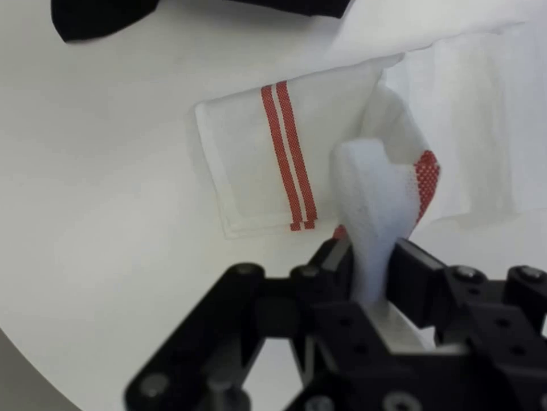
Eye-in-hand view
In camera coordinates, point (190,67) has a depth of 16.1 in.
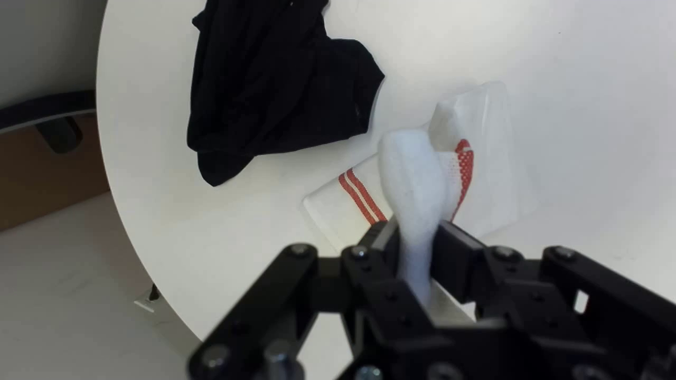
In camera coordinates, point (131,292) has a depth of 45.0 in.
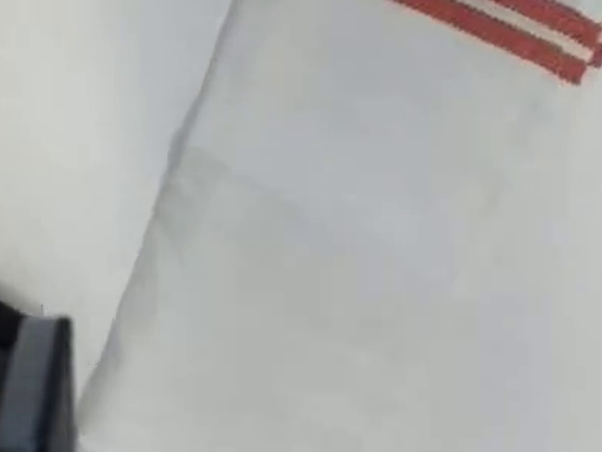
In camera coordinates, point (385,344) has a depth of 19.2 in.
